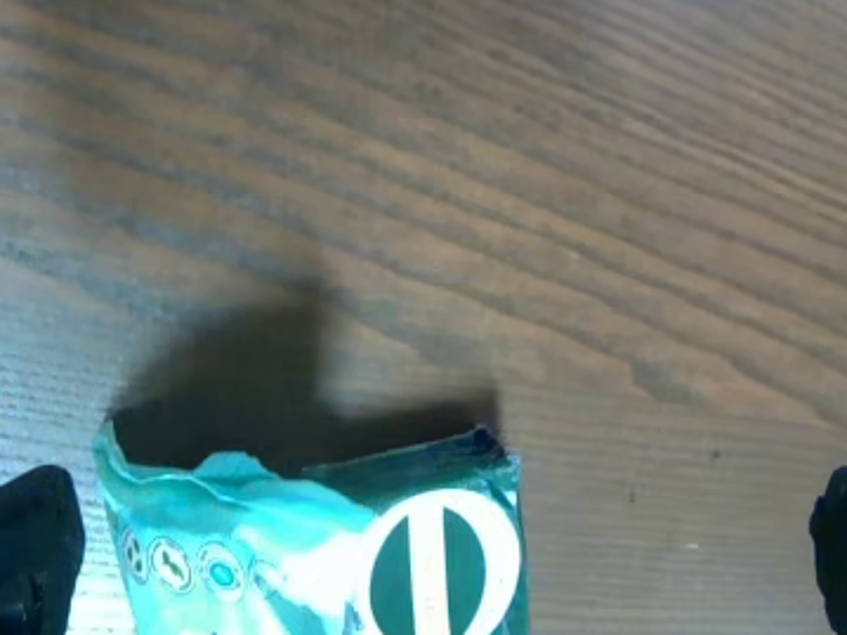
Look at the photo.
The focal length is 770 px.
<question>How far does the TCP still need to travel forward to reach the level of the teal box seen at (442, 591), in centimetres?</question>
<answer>Approx. 7.9 cm</answer>
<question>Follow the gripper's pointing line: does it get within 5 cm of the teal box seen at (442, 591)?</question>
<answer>No</answer>
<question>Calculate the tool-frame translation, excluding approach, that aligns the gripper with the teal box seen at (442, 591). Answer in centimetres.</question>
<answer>0.1 cm right, 11.0 cm down</answer>
